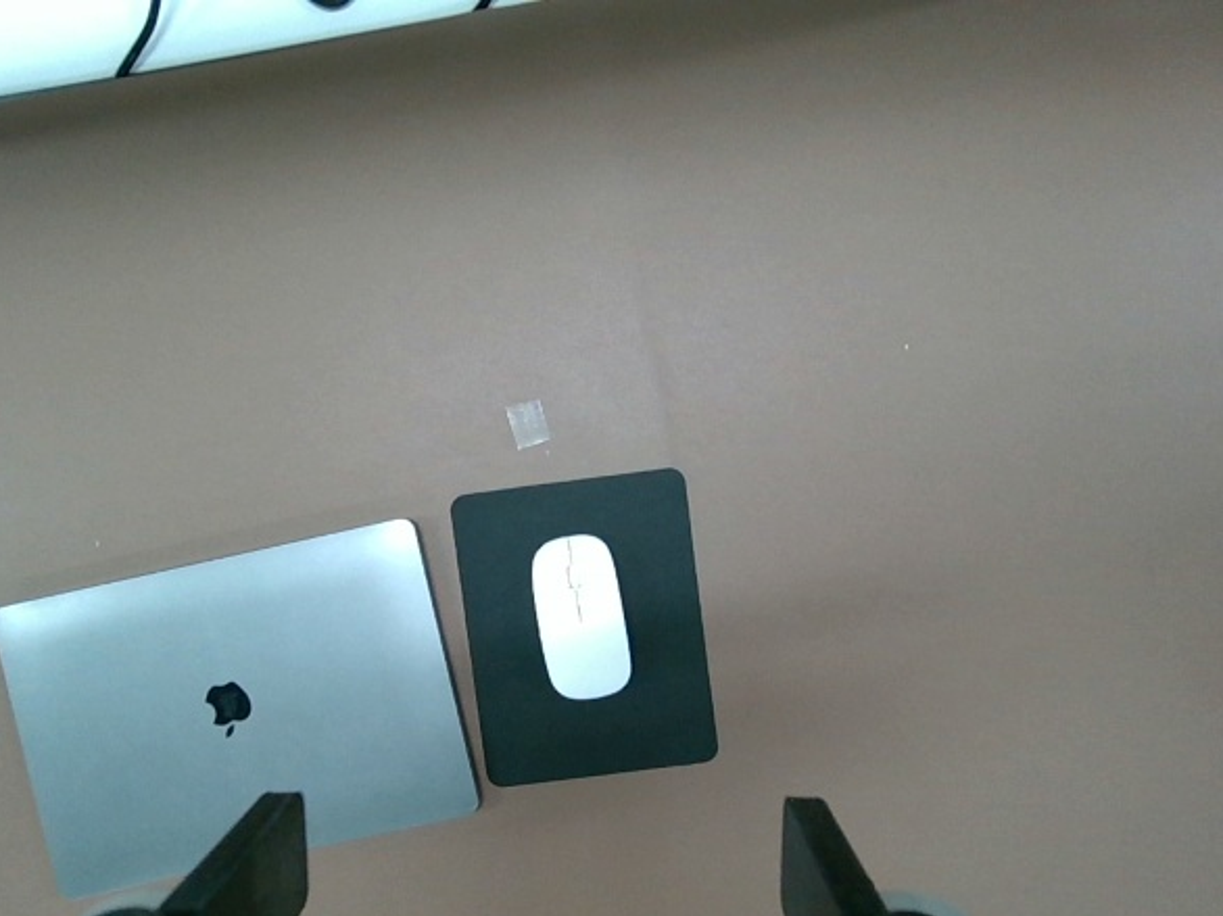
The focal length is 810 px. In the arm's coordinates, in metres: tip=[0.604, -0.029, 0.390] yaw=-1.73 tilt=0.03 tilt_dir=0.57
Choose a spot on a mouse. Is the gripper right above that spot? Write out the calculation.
Mouse: at (585, 618)
Spot straight below the gripper: (596, 566)
Offset right in the image ≈ -0.009 m
Offset up in the image ≈ -0.035 m
Image right, in the arm's axes = (cos(yaw), sin(yaw)) = (cos(-1.73), sin(-1.73)) = (-0.159, -0.987)
Image up, in the arm's axes = (-sin(yaw), cos(yaw)) = (0.987, -0.159)
Move = offset right × image right + offset up × image up = -0.009 × (-0.159, -0.987) + (-0.035) × (0.987, -0.159) = (-0.033, 0.014) m
Target = tip + move = (0.604, -0.029) + (-0.033, 0.014) = (0.571, -0.015) m
Length of the move = √((-0.033)² + 0.014²) = 0.036 m
Lined up (within 0.02 m)? 0.036 ≥ 0.02, so no
